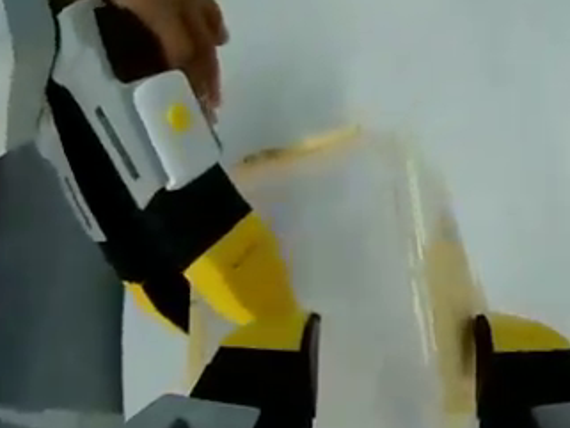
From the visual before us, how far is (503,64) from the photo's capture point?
0.656ft

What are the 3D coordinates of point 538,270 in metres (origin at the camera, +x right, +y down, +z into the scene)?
(0.121, 0.033, 0.154)

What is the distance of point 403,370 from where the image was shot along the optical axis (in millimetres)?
177

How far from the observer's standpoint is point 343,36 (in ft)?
0.958

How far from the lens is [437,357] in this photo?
0.169 m

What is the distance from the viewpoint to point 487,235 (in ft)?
0.576

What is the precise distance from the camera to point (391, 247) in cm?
20.5

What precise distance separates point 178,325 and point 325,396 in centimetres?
8.9

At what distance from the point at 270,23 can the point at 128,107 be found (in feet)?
1.045

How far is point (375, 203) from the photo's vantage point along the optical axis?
0.721ft

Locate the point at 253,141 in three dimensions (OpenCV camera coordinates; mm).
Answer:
(-27, -58, 302)

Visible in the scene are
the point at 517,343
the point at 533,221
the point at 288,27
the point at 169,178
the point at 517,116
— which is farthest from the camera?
the point at 288,27

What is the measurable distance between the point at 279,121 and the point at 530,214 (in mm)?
198

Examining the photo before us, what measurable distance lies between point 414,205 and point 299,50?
0.191 meters

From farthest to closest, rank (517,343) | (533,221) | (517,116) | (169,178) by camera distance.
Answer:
(517,116), (533,221), (169,178), (517,343)

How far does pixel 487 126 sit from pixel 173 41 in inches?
6.99

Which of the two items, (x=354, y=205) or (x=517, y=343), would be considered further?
(x=354, y=205)

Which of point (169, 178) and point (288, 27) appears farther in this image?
point (288, 27)

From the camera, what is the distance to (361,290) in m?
0.206

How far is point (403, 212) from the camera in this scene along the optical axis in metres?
0.208

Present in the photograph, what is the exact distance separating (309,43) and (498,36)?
0.544 feet

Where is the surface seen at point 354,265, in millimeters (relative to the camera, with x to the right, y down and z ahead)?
(39, 30, 214)

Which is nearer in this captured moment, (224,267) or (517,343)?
(517,343)
